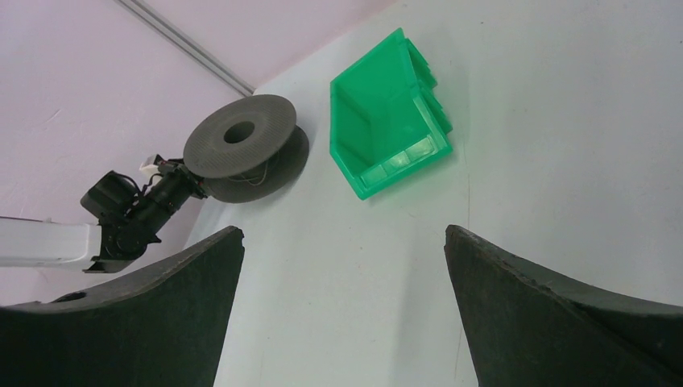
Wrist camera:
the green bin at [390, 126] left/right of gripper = right
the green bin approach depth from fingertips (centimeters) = 28.7
